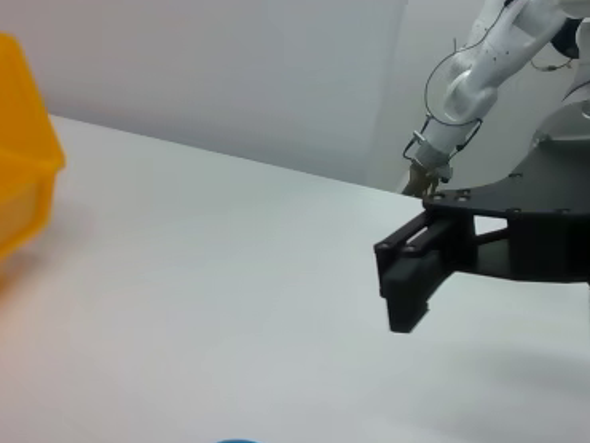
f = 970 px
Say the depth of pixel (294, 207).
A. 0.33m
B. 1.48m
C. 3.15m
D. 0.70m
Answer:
D
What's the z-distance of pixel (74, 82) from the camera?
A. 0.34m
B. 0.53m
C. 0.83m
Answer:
C
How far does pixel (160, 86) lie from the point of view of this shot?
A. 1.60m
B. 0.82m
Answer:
B
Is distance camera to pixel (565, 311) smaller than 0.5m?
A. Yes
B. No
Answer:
B
